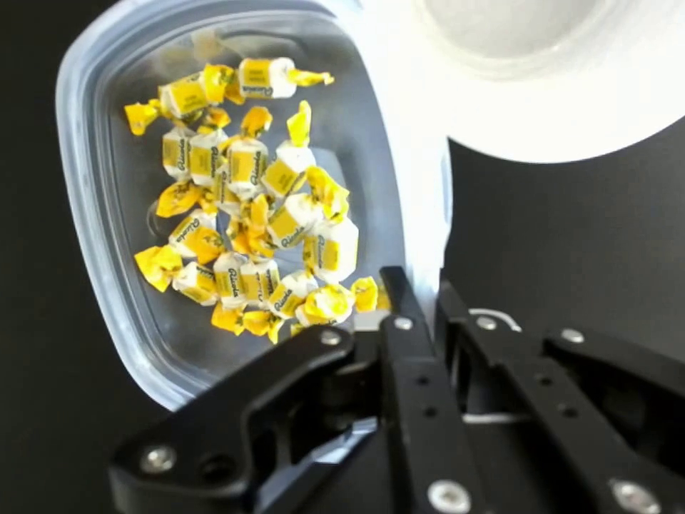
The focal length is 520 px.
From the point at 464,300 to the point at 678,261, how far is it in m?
0.133

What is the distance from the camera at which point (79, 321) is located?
13.29 inches

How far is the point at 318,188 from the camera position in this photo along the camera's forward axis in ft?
0.659

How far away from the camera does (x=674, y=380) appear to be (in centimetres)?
10.7

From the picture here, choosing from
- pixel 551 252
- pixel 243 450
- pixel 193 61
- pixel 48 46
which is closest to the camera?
pixel 243 450

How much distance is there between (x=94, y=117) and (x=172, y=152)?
32 millimetres

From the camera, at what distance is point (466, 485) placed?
71 millimetres

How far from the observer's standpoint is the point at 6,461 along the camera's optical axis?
39.2 centimetres

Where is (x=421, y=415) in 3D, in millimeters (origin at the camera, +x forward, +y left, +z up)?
(88, -13, -27)

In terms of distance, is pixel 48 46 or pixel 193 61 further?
pixel 48 46

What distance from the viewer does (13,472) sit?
1.306 ft

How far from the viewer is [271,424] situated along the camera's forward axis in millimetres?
99

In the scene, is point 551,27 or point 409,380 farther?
point 551,27

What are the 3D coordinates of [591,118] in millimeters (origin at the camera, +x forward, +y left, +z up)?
(233, -109, 60)

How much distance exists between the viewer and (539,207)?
1.030ft

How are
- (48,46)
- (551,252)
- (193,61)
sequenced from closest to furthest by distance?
(193,61) < (48,46) < (551,252)

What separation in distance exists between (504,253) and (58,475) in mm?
373

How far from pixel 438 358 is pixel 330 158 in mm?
116

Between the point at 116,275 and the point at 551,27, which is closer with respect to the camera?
the point at 116,275

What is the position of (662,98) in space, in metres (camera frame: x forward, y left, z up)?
(0.225, -0.134, 0.066)

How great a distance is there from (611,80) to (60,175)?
28.9 centimetres

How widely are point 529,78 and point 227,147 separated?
0.159 meters

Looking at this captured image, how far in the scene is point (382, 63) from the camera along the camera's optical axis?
0.149 meters
